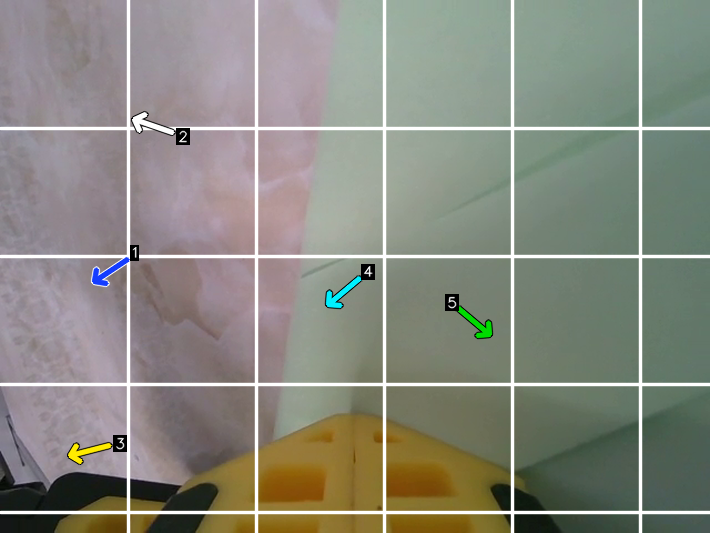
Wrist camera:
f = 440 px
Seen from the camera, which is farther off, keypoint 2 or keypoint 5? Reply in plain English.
The more distant is keypoint 2.
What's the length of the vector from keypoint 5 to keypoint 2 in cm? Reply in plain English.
Looks like 11.5 cm.
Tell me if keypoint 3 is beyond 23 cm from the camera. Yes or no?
Yes.
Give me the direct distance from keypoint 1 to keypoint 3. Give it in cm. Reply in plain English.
It comes to 22.2 cm.
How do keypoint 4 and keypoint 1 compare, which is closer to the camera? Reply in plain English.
Keypoint 4, by the look of it.
